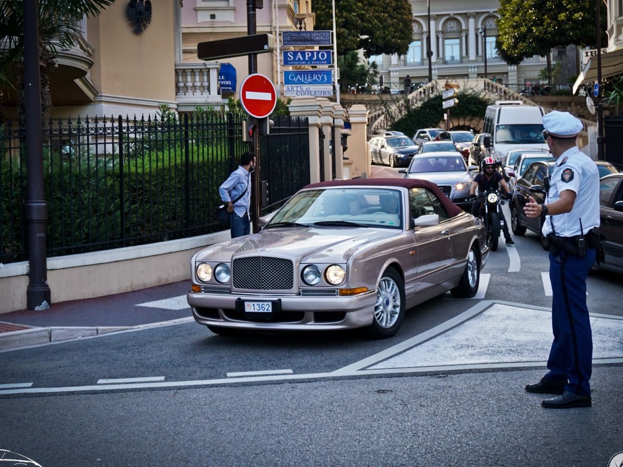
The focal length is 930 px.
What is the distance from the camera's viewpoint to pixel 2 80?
609 inches

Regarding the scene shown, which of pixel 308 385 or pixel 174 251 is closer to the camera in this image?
pixel 308 385

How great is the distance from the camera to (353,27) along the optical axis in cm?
6891

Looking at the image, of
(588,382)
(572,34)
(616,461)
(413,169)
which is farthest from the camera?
(572,34)

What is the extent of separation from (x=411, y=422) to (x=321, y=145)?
1960cm

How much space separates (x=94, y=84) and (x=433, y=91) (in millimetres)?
49954

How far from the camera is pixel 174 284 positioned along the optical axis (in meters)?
13.2

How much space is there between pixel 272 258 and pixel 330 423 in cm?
266

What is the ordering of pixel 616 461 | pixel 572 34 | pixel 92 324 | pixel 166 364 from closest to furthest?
pixel 616 461, pixel 166 364, pixel 92 324, pixel 572 34

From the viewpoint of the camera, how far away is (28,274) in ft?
36.4

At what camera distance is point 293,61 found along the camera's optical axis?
1889cm

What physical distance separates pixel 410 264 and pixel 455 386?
251 cm

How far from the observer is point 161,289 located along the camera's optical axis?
1271 cm

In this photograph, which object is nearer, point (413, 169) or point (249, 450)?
point (249, 450)

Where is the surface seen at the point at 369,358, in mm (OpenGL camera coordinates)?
(499, -1067, -7933)

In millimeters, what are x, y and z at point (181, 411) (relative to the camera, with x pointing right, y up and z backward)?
(-887, -1219, -6343)

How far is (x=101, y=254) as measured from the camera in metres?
12.1

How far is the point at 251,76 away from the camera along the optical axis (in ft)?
45.1

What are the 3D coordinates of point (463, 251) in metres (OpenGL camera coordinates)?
(1.76, -0.20, -10.76)

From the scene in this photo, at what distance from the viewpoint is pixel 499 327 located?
9.23 metres

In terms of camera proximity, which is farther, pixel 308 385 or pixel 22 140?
pixel 22 140

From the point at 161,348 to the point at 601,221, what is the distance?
6.97 m

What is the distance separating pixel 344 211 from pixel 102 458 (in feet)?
16.3
